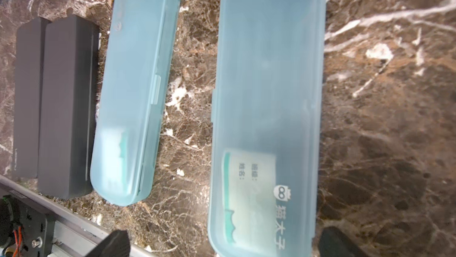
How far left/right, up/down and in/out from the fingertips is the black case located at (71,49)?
You'd move 170 millimetres to the left, 58 millimetres up and 176 millimetres forward.
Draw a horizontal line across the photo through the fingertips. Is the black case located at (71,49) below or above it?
The black case located at (71,49) appears above the fingertips in the photo.
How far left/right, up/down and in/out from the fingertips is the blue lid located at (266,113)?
You'd move 31 millimetres to the right, 32 millimetres up and 68 millimetres forward.
